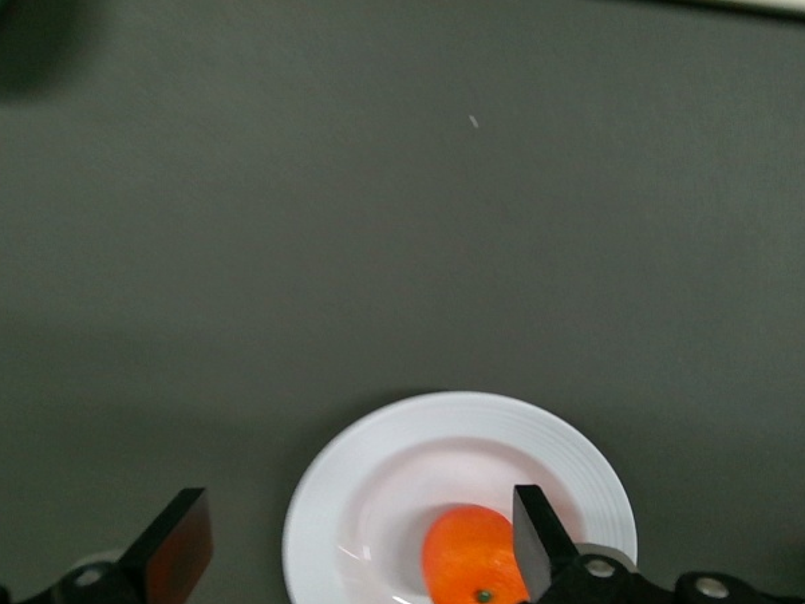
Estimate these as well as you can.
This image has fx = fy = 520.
hand move to the orange at pixel <470, 564> - 5.3 cm right, then 8.8 cm down, then 12.7 cm forward
